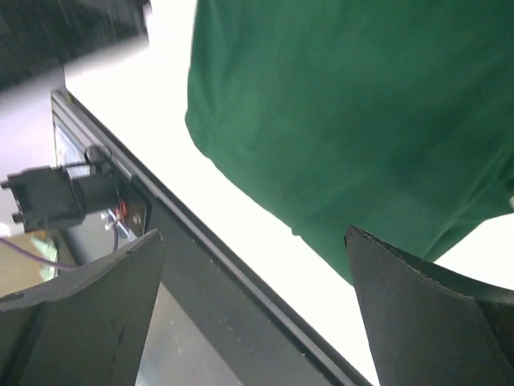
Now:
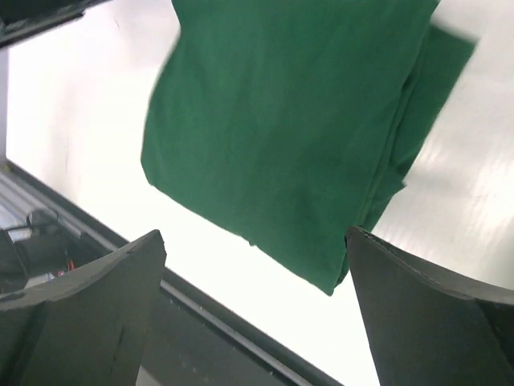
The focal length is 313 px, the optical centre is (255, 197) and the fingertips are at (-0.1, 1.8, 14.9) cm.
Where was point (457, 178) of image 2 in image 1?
out of view
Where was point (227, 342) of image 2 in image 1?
[261, 310]
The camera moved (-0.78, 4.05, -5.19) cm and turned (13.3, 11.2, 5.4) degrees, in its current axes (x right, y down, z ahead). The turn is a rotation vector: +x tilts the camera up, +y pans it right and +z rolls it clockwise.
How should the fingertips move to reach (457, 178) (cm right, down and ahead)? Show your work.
In image 1: out of view, so can't triangulate
Depth ≈ 23.5 cm
Right of the camera ≈ 15.4 cm
Down from the camera ≈ -1.5 cm
Offset = (right, down, depth) − fingertips = (15.4, -1.5, 23.5) − (-0.1, 1.8, 14.9) = (15.5, -3.3, 8.6) cm
Between the fingers? no
